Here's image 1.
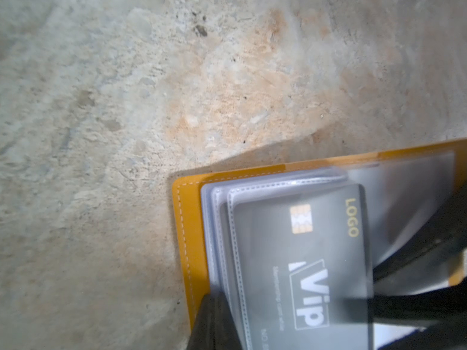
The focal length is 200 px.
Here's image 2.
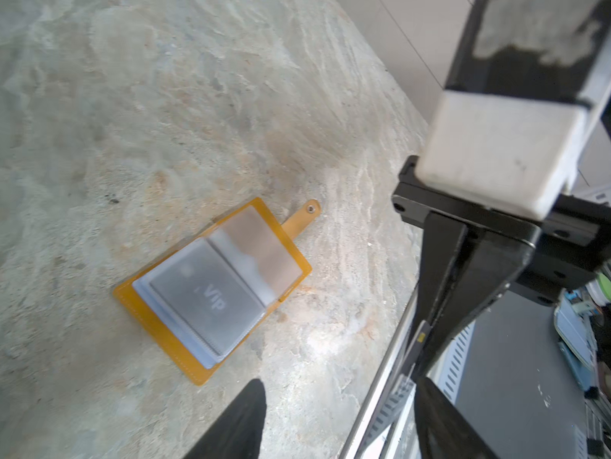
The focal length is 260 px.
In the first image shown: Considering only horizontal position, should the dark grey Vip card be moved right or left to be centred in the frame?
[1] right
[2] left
2
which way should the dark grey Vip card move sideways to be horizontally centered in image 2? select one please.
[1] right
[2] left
1
